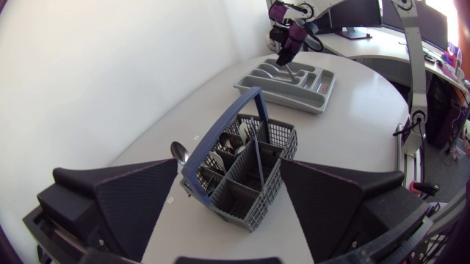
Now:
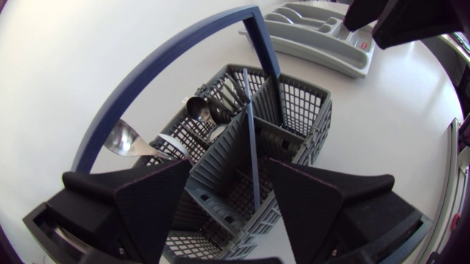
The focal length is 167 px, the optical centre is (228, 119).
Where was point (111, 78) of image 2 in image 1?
[125, 116]
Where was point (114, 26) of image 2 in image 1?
[132, 71]
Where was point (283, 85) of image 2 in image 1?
[269, 124]
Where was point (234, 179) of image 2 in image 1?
[246, 179]
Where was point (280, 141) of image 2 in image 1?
[271, 152]
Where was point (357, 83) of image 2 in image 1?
[317, 117]
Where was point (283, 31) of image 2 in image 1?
[265, 85]
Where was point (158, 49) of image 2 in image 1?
[228, 111]
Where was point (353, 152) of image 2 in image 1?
[316, 159]
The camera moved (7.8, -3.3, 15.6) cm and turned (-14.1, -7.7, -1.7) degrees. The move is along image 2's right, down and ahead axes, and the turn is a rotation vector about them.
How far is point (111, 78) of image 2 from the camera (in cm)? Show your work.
Match in image 1: (125, 116)
Lens distortion: too large to triangulate
Estimated depth: about 48.4 cm
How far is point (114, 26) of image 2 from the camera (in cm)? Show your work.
Match in image 1: (132, 71)
Lens distortion: too large to triangulate
Estimated depth: about 40.5 cm
